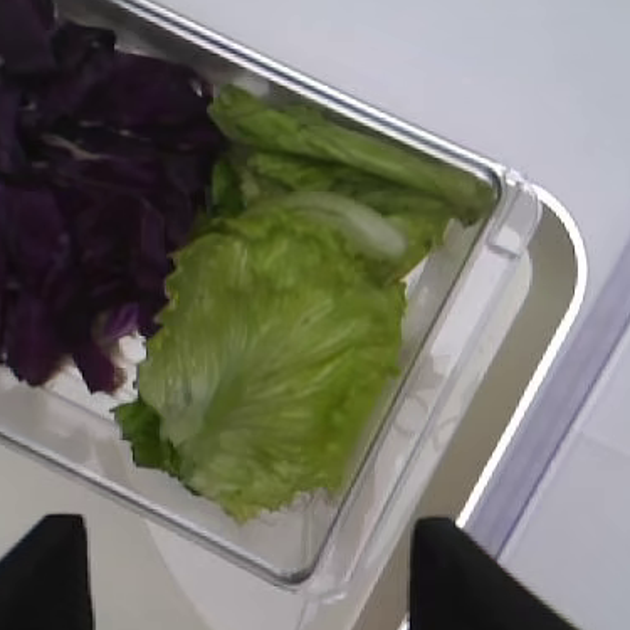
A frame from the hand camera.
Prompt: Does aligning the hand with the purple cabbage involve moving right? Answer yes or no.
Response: No

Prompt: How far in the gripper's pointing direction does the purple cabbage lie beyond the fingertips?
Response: 14.7 cm

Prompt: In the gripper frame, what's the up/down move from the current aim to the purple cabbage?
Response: Up by 2.9 cm

